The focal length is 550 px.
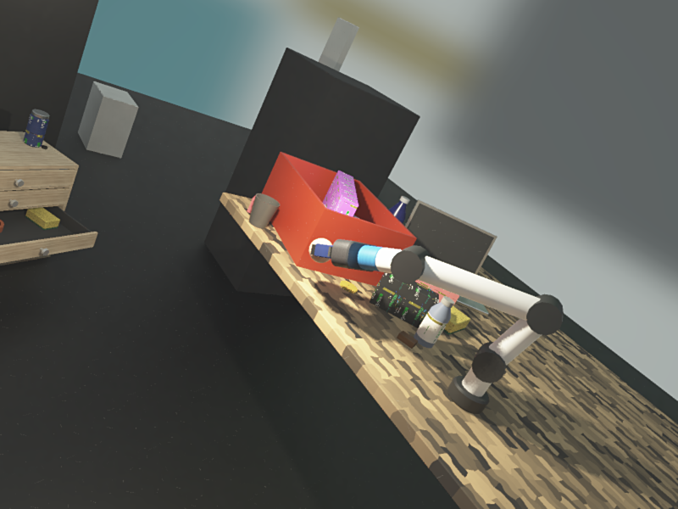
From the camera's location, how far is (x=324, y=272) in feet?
4.75

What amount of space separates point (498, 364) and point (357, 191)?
33.80 inches

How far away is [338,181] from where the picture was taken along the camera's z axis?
158.7cm

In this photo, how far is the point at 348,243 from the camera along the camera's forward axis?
1.15 meters

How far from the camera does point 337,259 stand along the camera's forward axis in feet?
3.79

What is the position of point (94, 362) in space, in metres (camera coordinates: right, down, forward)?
(-0.866, 0.383, 1.944)

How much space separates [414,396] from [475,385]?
0.14m

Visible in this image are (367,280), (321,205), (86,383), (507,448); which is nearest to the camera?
(507,448)

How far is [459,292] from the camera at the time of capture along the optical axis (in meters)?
1.08

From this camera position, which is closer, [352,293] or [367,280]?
[352,293]

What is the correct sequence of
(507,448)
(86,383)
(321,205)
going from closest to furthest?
1. (507,448)
2. (321,205)
3. (86,383)

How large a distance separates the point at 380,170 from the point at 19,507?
215.1 centimetres

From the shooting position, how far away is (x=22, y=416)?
1.62 metres

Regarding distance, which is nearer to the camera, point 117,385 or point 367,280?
point 367,280

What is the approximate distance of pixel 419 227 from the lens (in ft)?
6.07

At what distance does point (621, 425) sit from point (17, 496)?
62.58 inches

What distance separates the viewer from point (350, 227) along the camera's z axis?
1404 millimetres

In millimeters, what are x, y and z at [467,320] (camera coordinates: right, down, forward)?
(357, 183, 1527)

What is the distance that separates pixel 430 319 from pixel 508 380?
0.904ft

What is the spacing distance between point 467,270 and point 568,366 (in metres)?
0.45

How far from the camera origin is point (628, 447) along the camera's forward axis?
1365mm

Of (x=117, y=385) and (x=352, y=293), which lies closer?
(x=352, y=293)

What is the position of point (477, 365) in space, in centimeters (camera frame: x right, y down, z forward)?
(28.4, 22.7, 112.4)
